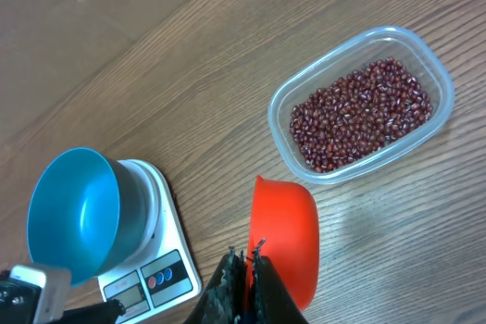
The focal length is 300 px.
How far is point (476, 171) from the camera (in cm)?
28.8
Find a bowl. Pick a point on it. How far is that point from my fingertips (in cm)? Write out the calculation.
Where the fingertips would meet: pixel (253, 271), depth ~ 9.5 cm
Bowl: pixel (384, 42), depth ~ 28.6 cm
Forward = object depth - fingertip depth = 28.6 - 9.5 = 19.1 cm
Right of the fingertips ~ 12.5 cm
Down from the fingertips ~ -14.9 cm
Straight-line distance = sqrt(forward**2 + right**2 + down**2) = sqrt(19.1**2 + 12.5**2 + (-14.9)**2) = 27.3 cm
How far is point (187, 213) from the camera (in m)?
0.415
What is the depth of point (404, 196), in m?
0.309
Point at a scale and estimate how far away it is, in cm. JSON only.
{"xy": [155, 281], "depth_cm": 39.3}
